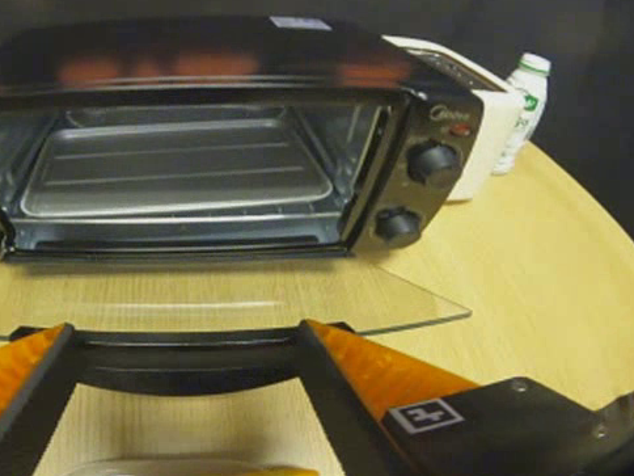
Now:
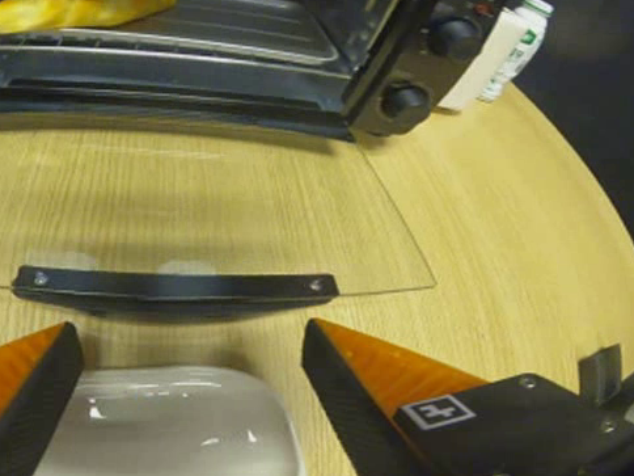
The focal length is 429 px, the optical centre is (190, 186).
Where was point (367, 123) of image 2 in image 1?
[365, 247]
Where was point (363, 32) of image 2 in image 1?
[347, 165]
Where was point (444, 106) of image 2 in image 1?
[452, 200]
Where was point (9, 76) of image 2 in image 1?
[34, 239]
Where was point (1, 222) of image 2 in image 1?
hidden
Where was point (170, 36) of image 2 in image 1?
[171, 190]
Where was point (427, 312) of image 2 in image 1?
hidden
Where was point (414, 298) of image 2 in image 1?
hidden
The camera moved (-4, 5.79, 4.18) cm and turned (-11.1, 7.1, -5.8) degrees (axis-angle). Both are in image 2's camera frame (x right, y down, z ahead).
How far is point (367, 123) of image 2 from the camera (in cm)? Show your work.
Match in image 1: (365, 247)
Lens distortion: too large to triangulate
Depth by eye ≈ 31.1 cm
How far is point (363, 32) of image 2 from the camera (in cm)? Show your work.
Match in image 1: (347, 165)
Lens distortion: too large to triangulate
Depth by eye ≈ 27.4 cm
